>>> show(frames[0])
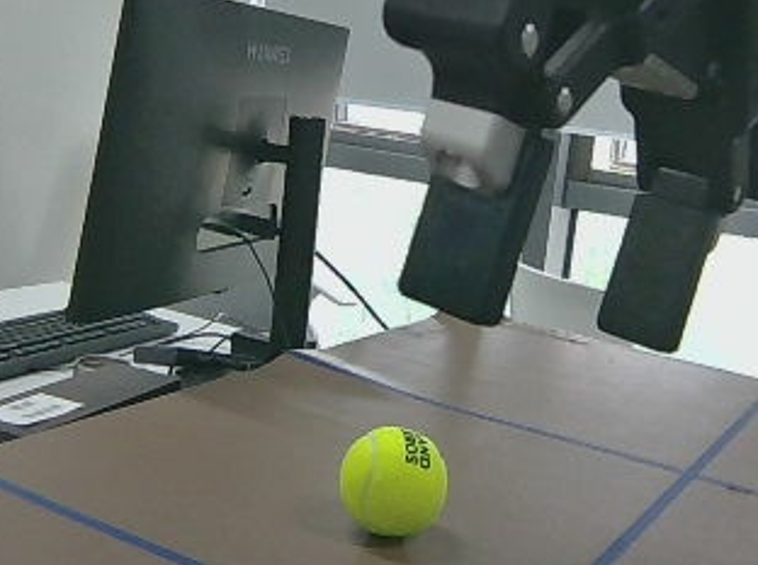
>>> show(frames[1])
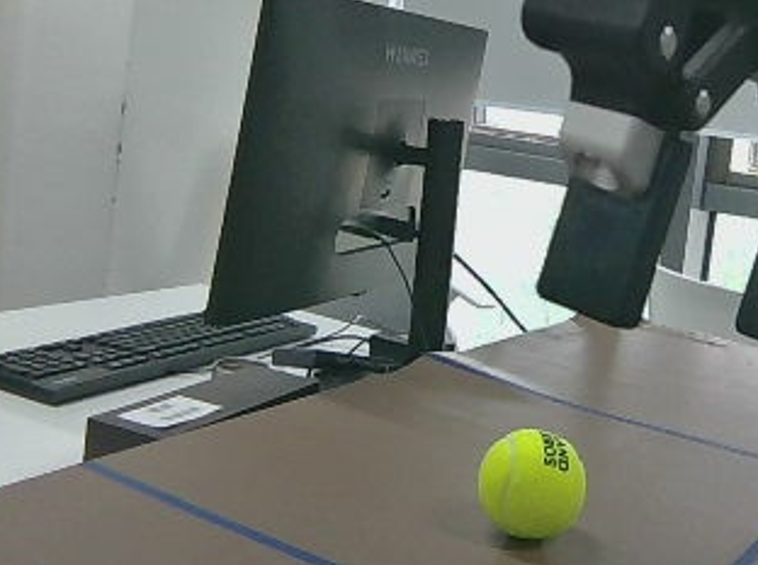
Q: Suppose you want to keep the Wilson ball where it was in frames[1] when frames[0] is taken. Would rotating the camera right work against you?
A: Yes.
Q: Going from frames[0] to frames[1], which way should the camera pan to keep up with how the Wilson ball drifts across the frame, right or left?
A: Right.
